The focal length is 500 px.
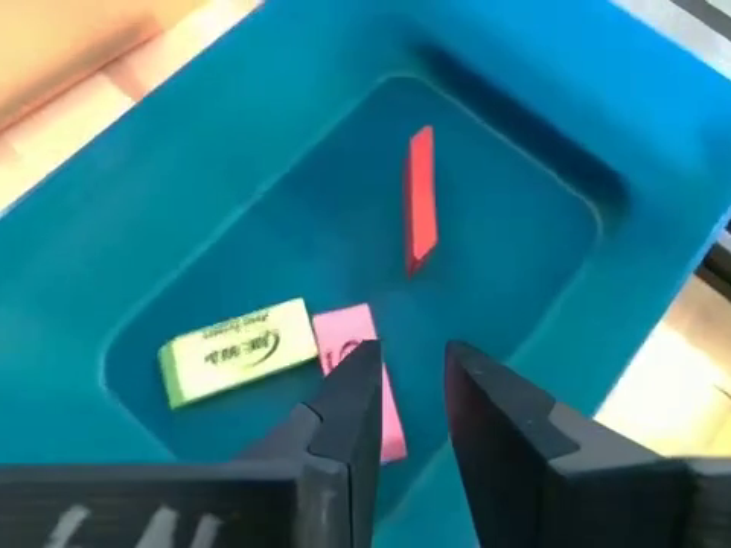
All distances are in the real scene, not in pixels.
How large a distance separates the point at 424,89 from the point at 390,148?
31mm

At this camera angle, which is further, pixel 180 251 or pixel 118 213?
pixel 180 251

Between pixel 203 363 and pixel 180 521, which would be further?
pixel 203 363

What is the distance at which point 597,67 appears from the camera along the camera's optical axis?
0.493ft

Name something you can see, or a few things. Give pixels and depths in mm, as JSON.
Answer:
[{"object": "pink eraser", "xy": [344, 328], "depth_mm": 163}, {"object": "green eraser", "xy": [236, 353], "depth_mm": 158}, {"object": "red stick", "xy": [419, 198], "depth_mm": 163}, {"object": "teal bin", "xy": [637, 137], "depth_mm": 156}]

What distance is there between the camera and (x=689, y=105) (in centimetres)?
13.6

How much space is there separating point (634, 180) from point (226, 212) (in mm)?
141

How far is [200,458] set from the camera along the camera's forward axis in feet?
0.509

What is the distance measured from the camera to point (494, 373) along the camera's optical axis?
0.086m

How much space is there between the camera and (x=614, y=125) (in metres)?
0.159

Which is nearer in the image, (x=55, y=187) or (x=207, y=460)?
(x=55, y=187)

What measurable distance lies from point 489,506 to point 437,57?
0.165m

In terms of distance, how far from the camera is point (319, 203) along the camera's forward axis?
0.599 ft

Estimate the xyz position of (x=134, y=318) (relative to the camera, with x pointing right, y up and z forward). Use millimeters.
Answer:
(-78, -15, 166)

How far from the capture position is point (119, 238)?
5.46 inches

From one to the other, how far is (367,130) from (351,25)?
0.040 meters

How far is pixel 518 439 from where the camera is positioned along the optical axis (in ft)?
0.216

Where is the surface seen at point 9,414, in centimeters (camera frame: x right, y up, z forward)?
(-8.1, -3.2, 11.2)
